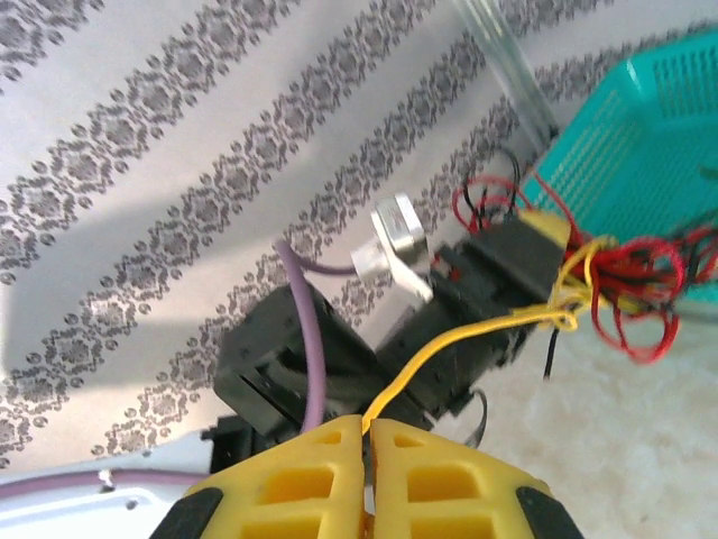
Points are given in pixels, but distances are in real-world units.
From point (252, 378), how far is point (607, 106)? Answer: about 61.3 cm
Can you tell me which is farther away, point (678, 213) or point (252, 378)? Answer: point (678, 213)
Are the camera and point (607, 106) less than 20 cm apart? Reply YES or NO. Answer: NO
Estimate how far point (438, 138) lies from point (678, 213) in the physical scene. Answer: about 37.2 cm
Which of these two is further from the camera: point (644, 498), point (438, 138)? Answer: point (438, 138)
